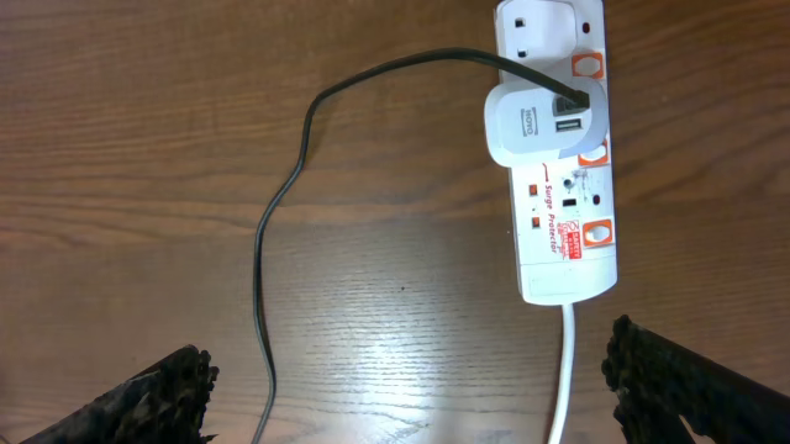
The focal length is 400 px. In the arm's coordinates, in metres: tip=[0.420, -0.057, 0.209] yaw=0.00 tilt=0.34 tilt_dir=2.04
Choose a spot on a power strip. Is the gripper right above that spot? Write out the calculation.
Power strip: pixel (549, 31)
Going straight down, the gripper lands at: (438, 231)
Error right in the picture ≈ 0.069 m
Error up in the picture ≈ 0.132 m
Picture right, in the arm's axes = (cos(yaw), sin(yaw)) = (cos(0.00), sin(0.00)) = (1.000, 0.000)
Picture up, in the arm's axes = (-sin(yaw), cos(yaw)) = (0.000, 1.000)
Move = error right × picture right + error up × picture up = 0.069 × (1.000, 0.000) + 0.132 × (0.000, 1.000) = (0.069, 0.132) m
Goal = tip + move = (0.420, -0.057) + (0.069, 0.132) = (0.489, 0.075) m
Distance to move = √(0.069² + 0.132²) = 0.149 m
Lined up (within 0.02 m)? 0.149 ≥ 0.02, so no
